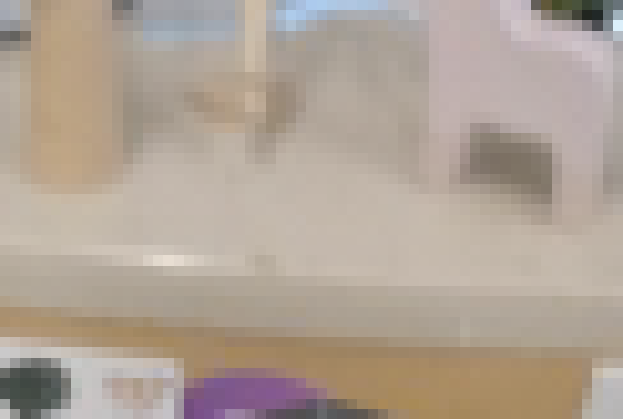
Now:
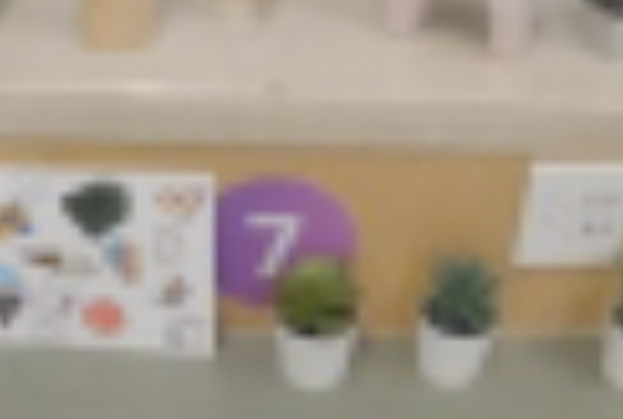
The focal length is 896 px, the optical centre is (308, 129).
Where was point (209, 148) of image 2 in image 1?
[173, 329]
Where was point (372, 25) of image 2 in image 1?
[401, 174]
